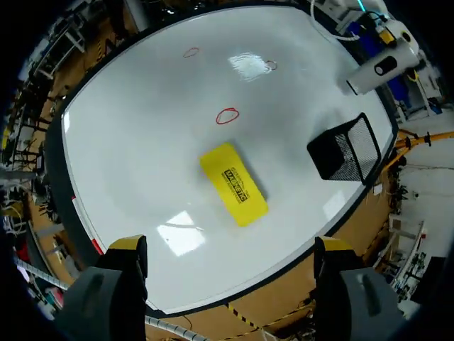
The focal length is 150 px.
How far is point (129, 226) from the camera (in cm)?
20.4
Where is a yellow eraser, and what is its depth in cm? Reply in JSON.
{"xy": [223, 166], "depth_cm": 19.0}
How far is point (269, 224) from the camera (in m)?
0.222
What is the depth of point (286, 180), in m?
0.225
